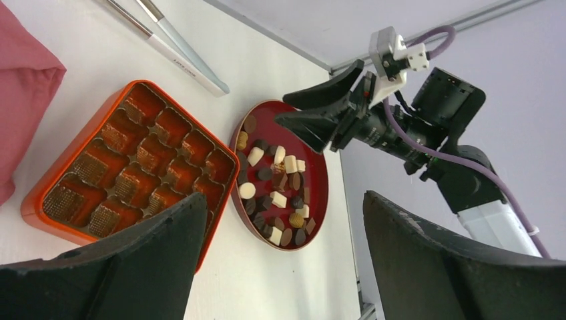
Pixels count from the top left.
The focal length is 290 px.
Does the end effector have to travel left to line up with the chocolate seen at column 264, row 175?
yes

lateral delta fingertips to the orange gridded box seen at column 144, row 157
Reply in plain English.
My estimate is 169 millimetres left.

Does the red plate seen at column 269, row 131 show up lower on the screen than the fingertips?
No.

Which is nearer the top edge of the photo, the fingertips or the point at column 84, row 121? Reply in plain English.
The point at column 84, row 121 is nearer the top of the photo than the fingertips.

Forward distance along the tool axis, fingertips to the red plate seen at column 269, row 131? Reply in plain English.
341 millimetres from the fingertips.

